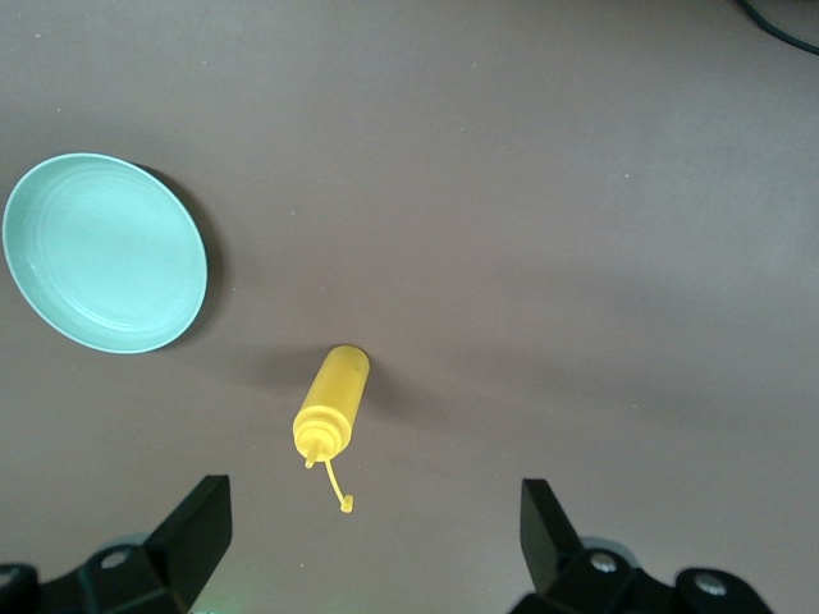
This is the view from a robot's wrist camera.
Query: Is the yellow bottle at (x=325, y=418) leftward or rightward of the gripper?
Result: That's left.
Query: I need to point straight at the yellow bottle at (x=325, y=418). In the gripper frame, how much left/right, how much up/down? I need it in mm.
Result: It's 56 mm to the left and 53 mm down.
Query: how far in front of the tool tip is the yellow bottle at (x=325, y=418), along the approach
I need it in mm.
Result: It's 224 mm.
